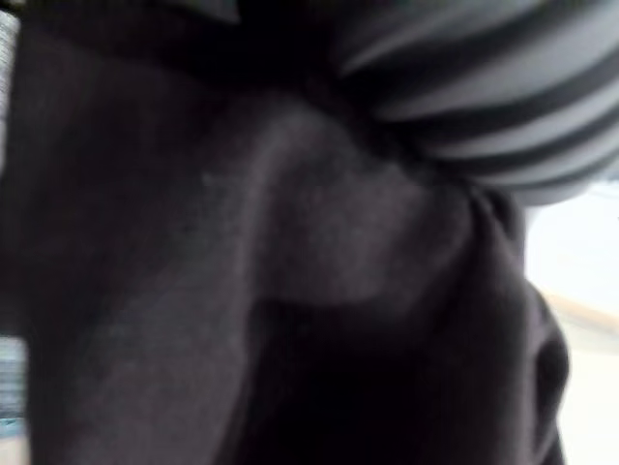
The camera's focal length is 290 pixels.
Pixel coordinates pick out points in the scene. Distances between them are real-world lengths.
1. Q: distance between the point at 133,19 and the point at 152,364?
6.1 centimeters
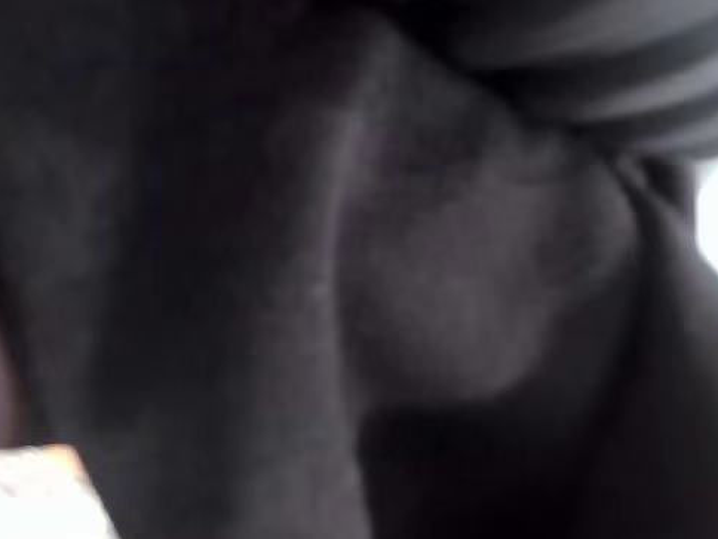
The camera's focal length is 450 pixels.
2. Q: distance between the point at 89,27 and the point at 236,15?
1.8 centimeters
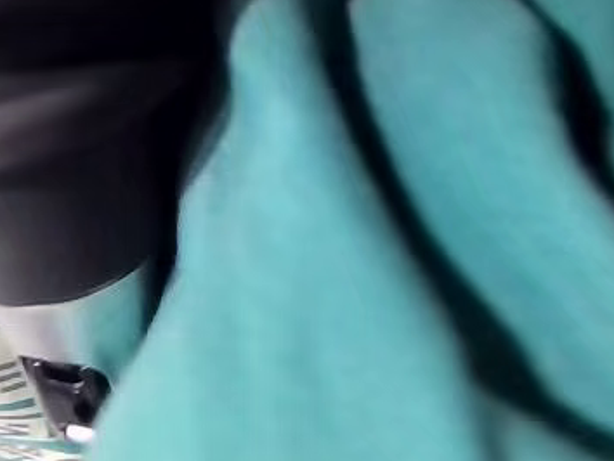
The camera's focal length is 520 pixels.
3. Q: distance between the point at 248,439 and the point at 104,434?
2.6 centimeters
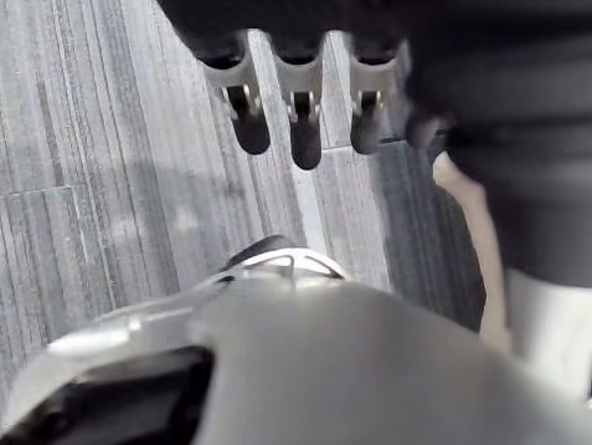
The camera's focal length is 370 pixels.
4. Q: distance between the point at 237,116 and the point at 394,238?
47.0 centimeters
